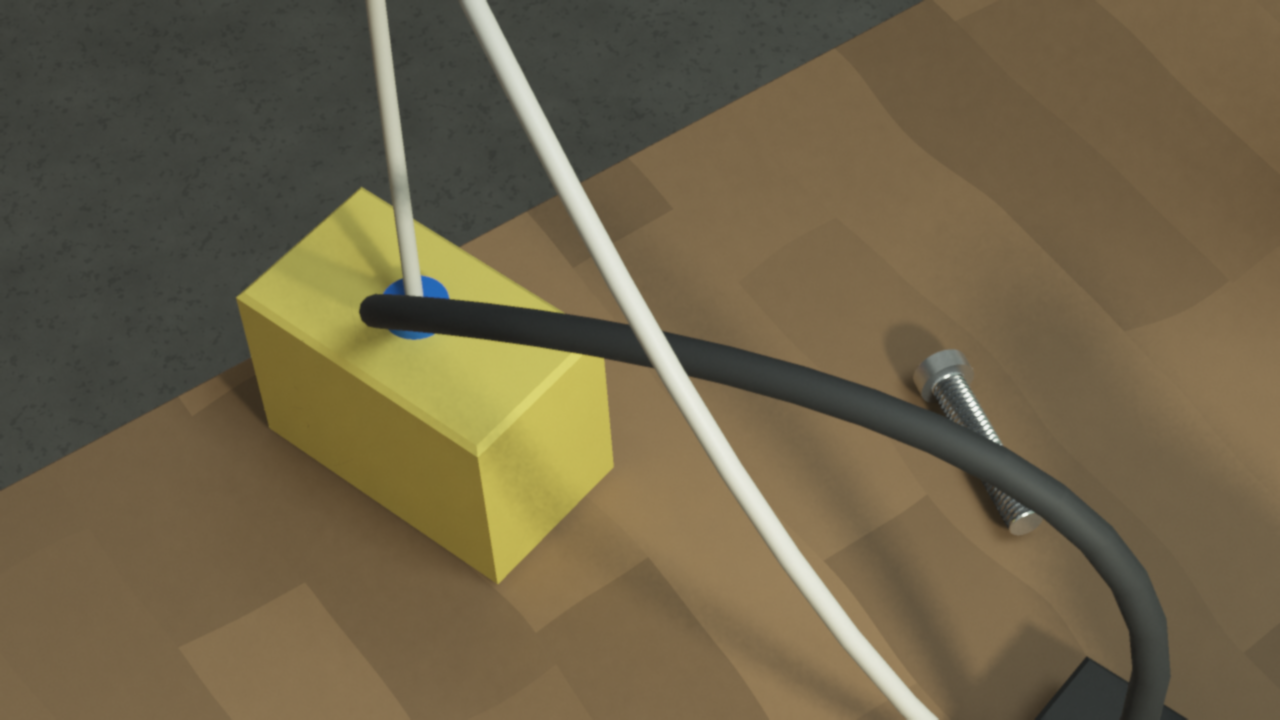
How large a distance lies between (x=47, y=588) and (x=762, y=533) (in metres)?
0.32

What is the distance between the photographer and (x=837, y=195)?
942 millimetres

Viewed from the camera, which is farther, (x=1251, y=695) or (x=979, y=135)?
(x=979, y=135)

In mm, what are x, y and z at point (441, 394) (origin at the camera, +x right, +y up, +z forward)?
(-59, -10, 806)

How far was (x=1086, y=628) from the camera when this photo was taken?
830 millimetres

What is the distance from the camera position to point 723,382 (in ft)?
2.20

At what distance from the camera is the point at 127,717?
2.710 ft

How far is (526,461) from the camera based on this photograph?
0.82 metres

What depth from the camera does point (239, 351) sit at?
2.04 meters

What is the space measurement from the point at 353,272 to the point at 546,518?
0.322 ft

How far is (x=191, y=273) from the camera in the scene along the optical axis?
2090mm

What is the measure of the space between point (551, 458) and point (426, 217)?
4.252ft

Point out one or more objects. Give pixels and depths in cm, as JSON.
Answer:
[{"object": "bolt", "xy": [963, 406], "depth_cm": 86.6}]

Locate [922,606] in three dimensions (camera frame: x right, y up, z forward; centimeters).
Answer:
(8.7, -7.6, 83.8)

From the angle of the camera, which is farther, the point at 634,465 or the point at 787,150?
the point at 787,150

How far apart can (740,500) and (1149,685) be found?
141 millimetres

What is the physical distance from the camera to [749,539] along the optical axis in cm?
85.6
